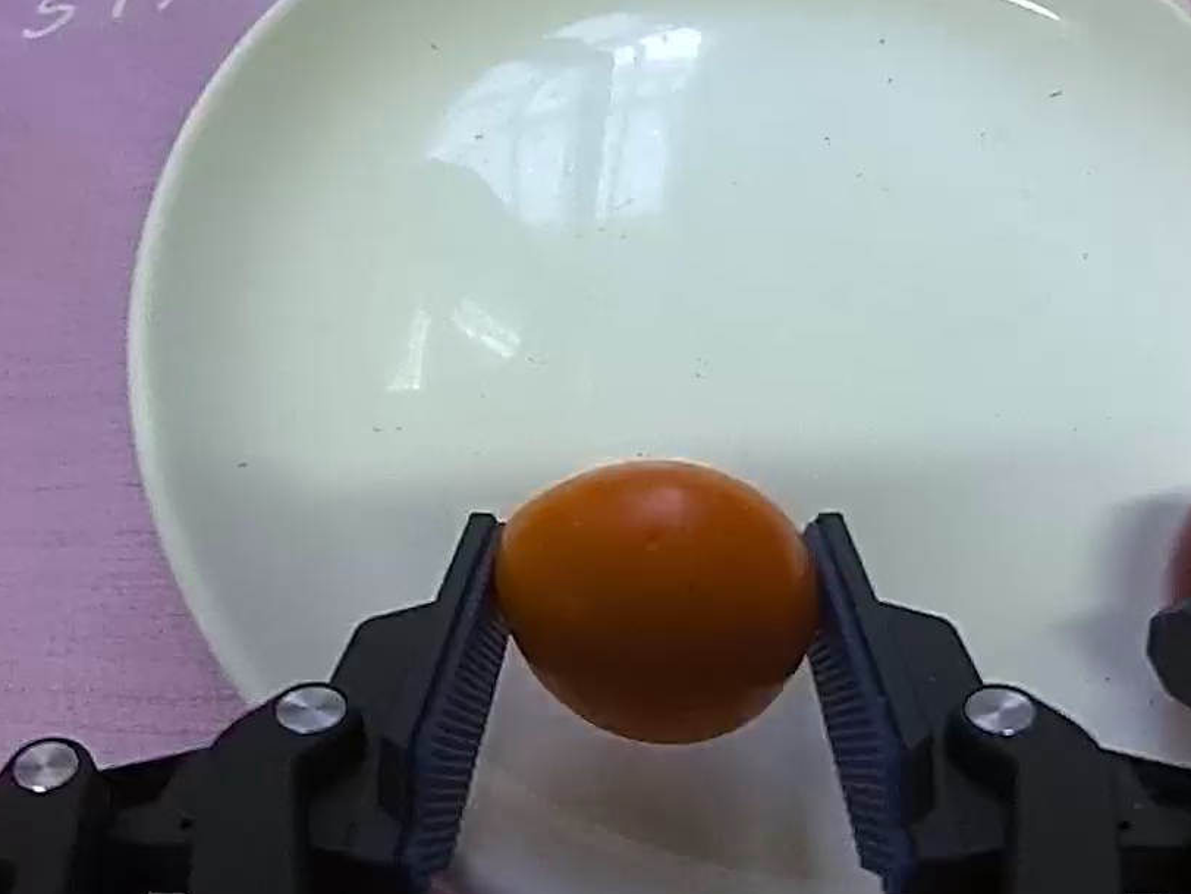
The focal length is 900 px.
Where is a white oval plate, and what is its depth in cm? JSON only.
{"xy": [816, 176], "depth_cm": 19.4}
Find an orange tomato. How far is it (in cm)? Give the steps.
Position in the image: (653, 587)
Edge pixels: (497, 602), (814, 602)
Apparent size = 814 − 497 = 317 px
True size ≈ 3.8 cm
Depth = focal length × true size / apparent size = 900 × 3.8 / 317 = 10.8 cm
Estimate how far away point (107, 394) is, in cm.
15.5
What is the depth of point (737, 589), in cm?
10.1
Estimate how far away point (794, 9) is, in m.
0.22
